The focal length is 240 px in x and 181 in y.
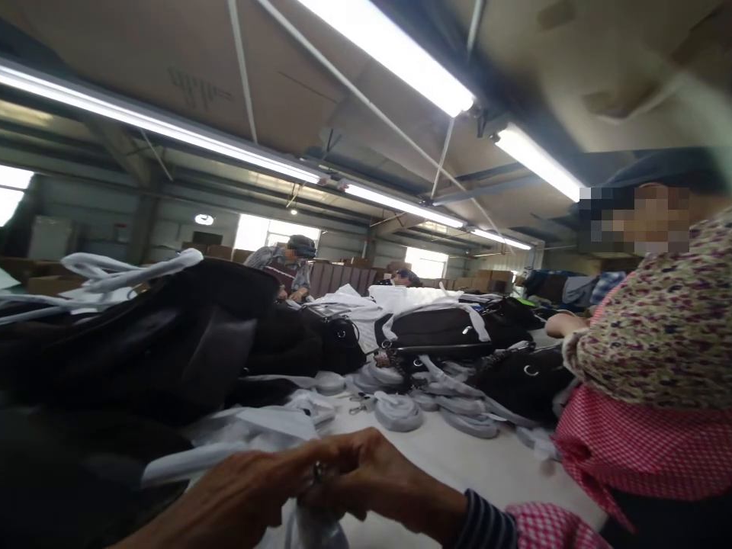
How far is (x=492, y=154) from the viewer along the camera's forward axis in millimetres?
1016

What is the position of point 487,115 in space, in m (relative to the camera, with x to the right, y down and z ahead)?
(0.357, -0.617, 0.680)

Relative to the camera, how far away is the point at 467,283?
21.358 ft

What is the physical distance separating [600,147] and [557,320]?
80.1 centimetres

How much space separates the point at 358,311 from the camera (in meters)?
0.741

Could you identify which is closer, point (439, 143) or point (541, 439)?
point (541, 439)

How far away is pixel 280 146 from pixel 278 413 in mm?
1381

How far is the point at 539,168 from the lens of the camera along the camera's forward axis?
0.868 metres

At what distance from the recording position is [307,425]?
0.374 m

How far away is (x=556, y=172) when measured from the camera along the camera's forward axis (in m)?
0.890

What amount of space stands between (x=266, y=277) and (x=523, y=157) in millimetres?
1001

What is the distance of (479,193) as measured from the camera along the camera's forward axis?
1500 millimetres

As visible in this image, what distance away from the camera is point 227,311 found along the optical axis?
0.495 metres

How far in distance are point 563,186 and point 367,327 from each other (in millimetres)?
1089

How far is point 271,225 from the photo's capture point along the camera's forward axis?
625.0cm

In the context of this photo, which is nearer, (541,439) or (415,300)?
(541,439)

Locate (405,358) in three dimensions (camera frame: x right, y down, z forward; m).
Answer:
(0.106, 0.300, 0.641)

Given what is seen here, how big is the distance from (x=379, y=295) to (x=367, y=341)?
1.087 ft

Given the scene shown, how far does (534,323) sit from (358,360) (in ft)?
2.460

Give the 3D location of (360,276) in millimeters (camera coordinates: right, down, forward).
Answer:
(-119, 65, 5166)
